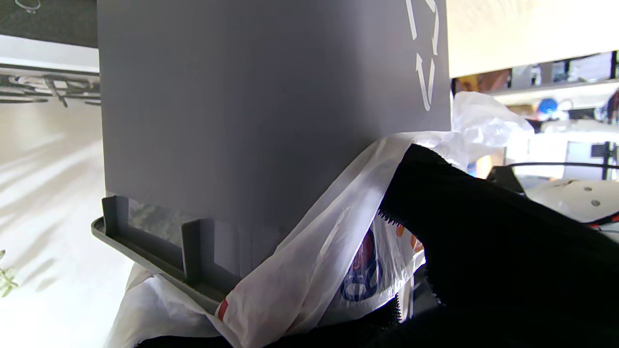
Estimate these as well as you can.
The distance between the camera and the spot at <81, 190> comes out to 12.4 in.
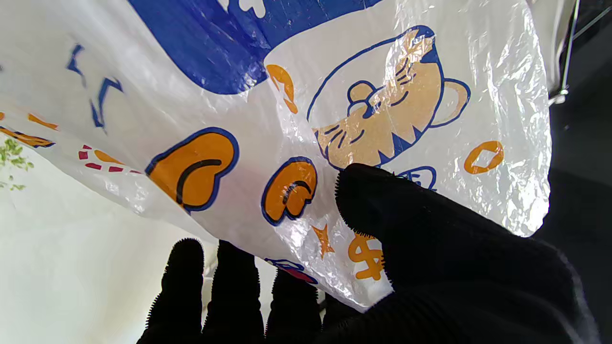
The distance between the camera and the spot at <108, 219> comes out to 14.7 in.
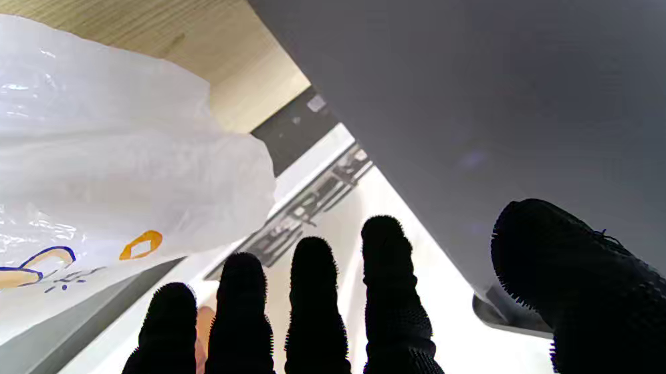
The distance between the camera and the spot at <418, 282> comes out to 16.9 in.
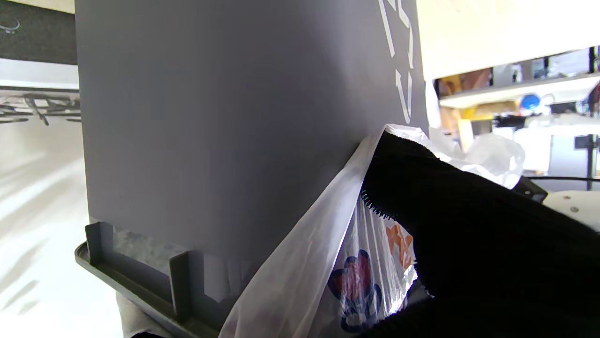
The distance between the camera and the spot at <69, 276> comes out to 11.7 in.
